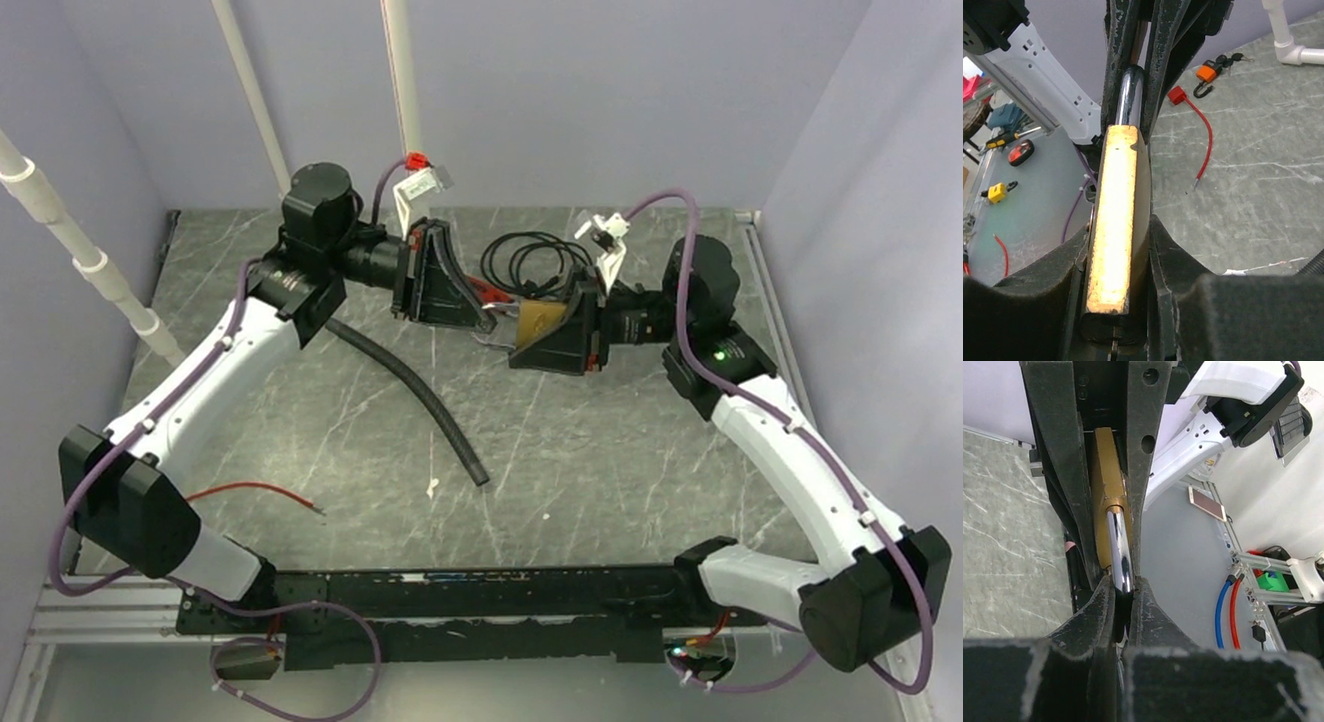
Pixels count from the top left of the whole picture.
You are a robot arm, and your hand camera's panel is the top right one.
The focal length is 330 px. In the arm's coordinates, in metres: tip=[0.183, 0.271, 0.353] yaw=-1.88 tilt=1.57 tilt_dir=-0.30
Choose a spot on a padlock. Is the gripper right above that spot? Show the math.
Padlock: at (1114, 181)
Going straight down, the gripper lands at: (1265, 360)
Error right in the picture ≈ 0.025 m (measured in the arm's xy plane; from this camera angle, the point appears left of the landing spot)
Error up in the picture ≈ -0.021 m (measured in the arm's xy plane; from this camera angle, the point appears above the landing spot)
Picture right, in the arm's axes = (cos(yaw), sin(yaw)) = (cos(-1.88), sin(-1.88)) = (-0.304, -0.953)
Picture up, in the arm's axes = (-sin(yaw), cos(yaw)) = (0.953, -0.304)
Move = error right × picture right + error up × picture up = 0.025 × (-0.304, -0.953) + (-0.021) × (0.953, -0.304) = (-0.028, -0.017) m
Target = tip + move = (0.183, 0.271) + (-0.028, -0.017) = (0.155, 0.254) m
Length of the move = √((-0.028)² + (-0.017)²) = 0.033 m
Lined up (within 0.02 m)? 0.033 ≥ 0.02, so no
